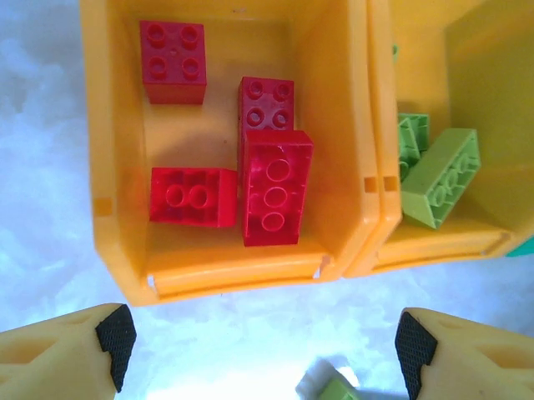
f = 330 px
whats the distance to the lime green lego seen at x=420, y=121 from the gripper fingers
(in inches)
7.6 inches

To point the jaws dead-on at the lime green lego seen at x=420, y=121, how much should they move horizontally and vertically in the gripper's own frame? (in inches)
right by 4.2 inches, up by 0.9 inches

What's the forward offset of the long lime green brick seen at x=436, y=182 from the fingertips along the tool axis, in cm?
11.7 centimetres

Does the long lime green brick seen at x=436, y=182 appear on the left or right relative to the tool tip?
right

